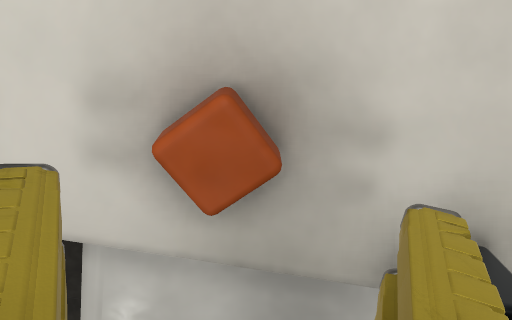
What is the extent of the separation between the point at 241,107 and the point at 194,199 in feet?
0.173

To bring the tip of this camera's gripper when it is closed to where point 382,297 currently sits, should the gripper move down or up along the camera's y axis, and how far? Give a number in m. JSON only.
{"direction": "down", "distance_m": 0.022}

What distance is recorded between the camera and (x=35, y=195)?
4.26 inches

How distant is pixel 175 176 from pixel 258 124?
0.049 metres

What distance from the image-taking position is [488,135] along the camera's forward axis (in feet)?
0.684

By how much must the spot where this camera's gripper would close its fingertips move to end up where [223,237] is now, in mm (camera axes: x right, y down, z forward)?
(-12, 20, 88)

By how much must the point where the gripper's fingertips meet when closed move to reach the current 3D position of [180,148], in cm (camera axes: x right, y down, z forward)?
(-2.8, -3.4, 3.6)

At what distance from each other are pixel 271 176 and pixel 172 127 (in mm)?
55

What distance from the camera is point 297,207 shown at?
0.225m

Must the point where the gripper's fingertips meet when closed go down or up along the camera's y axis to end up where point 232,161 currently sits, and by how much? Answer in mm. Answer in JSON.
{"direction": "up", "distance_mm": 27}

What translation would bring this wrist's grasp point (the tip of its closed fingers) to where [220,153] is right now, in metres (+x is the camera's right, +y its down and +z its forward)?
(-0.009, -0.031, 0.037)

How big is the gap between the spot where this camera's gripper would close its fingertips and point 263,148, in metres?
0.052

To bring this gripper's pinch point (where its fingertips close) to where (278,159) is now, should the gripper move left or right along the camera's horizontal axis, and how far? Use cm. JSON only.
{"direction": "right", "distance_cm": 2.0}

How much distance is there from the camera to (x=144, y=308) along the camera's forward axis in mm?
355

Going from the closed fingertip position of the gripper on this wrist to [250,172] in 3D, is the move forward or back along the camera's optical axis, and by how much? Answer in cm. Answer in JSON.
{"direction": "forward", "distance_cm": 4.1}

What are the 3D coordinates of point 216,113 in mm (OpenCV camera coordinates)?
(-18, -22, 174)

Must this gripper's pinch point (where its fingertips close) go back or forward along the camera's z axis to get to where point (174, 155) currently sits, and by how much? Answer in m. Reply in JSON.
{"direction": "forward", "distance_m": 0.037}

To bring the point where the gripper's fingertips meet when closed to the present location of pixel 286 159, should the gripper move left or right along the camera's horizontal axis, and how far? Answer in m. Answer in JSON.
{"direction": "right", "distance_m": 0.026}

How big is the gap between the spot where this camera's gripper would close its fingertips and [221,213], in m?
0.083

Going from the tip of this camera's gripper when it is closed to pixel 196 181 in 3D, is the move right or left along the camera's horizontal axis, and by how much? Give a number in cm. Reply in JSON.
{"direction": "left", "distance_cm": 2.1}
